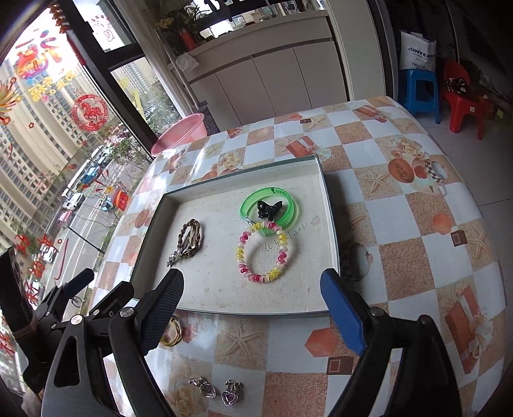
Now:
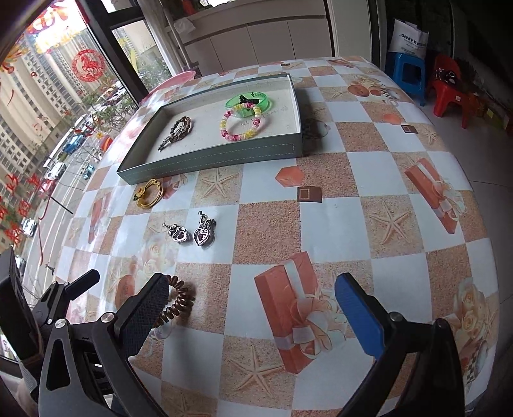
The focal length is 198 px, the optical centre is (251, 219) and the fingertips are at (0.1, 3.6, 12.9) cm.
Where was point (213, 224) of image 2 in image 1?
[240, 388]
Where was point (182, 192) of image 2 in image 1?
[203, 341]
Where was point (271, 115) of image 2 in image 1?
[299, 236]
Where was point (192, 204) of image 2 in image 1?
[216, 359]
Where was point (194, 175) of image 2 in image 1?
[214, 322]
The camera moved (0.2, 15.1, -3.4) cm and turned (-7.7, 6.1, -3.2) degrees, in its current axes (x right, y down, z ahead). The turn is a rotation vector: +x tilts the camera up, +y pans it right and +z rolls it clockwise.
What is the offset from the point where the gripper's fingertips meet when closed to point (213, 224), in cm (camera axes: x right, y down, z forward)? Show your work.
In image 1: (240, 388)
Lens distortion: too large to triangulate
Estimated depth: about 20.9 cm
Right of the camera = (x - centre x) * depth / focal length = (213 - 251) * 20.9 / 198 = -4.0 cm
Down from the camera = (y - centre y) * depth / focal length = (224 - 219) * 20.9 / 198 = 0.5 cm
From the fingertips = (right, down, depth) - fingertips = (-4.0, 0.5, 20.9) - (0.1, 3.6, 12.9) = (-4.1, -3.1, 8.0) cm
Between the fingers? no
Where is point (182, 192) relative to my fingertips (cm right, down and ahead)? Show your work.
In image 1: (203, 341)
Lens distortion: too large to triangulate
Estimated depth: about 24.7 cm
Right of the camera: about -9.0 cm
Down from the camera: about -3.5 cm
From the fingertips = (right, down, depth) - fingertips = (-9.0, -3.5, 24.7) - (0.1, 3.6, 12.9) = (-9.1, -7.1, 11.8) cm
Between the fingers? no
